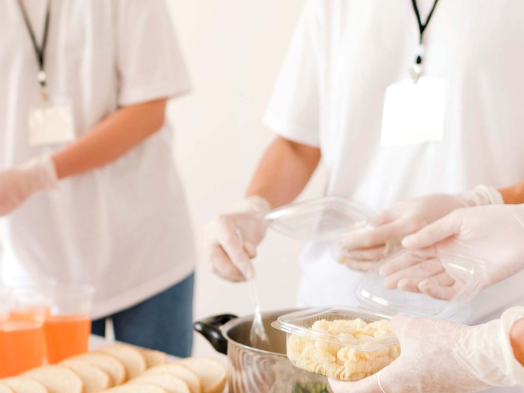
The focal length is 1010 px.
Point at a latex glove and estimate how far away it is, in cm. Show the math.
Location: (444, 361)
Edge pixels: (330, 384), (511, 349)
Size in the image = sqrt((511 - 330)**2 + (384 - 349)**2) = 184 px
True size ~ 14.9 cm
Distance from the camera = focal length * true size / size in the image = 1010 * 14.9 / 184 = 81.8 cm
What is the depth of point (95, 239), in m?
1.590
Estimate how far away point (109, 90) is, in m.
1.540
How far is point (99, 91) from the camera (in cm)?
152.9
